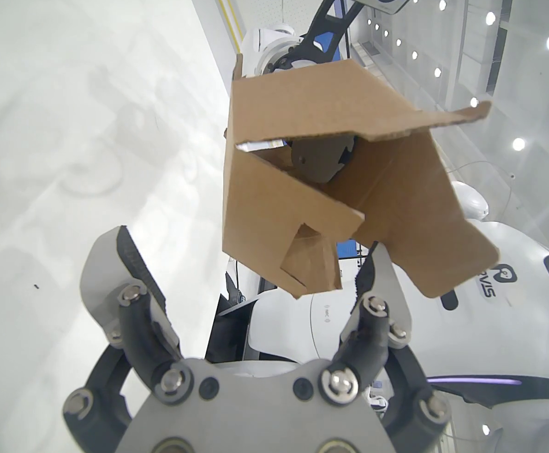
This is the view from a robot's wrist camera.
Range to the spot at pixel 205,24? 1.789 m
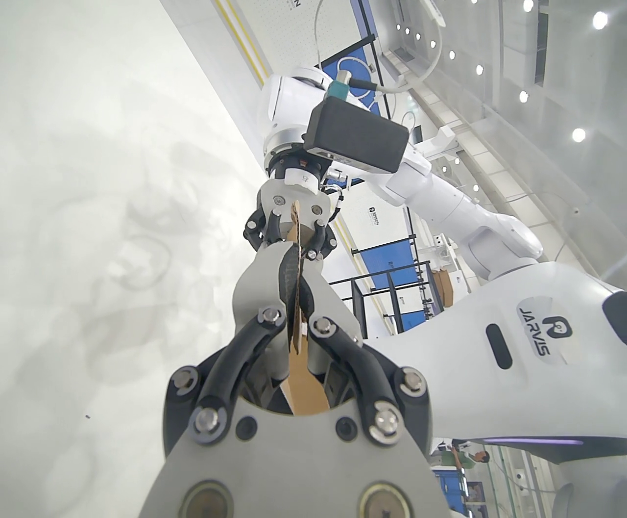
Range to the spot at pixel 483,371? 0.349 m
